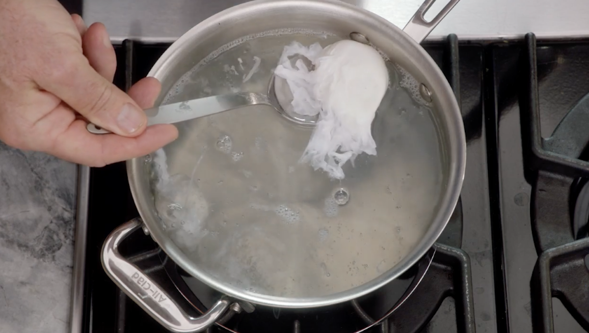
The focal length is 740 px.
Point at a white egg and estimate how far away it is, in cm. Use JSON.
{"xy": [336, 99], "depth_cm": 52.4}
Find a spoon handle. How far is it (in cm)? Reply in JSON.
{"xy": [194, 108], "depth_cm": 50.5}
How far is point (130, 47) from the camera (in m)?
0.557
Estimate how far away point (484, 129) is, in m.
0.551
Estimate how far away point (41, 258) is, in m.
0.535
